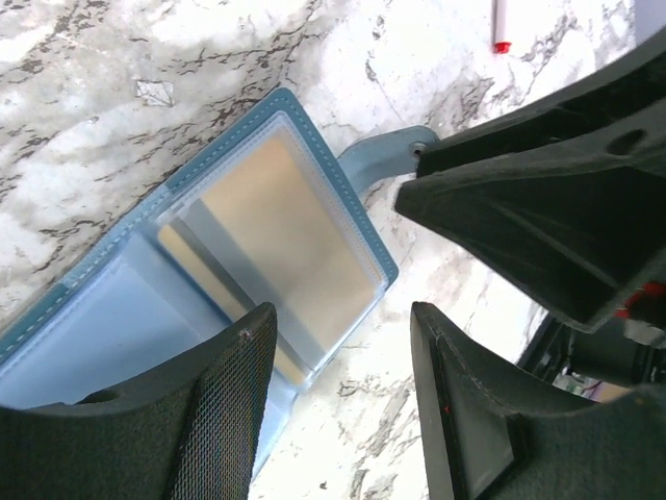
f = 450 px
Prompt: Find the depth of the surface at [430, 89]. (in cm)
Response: 23.5 centimeters.

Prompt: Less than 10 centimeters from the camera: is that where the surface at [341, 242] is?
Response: No.

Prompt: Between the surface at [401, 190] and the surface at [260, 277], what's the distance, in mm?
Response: 61 millimeters.

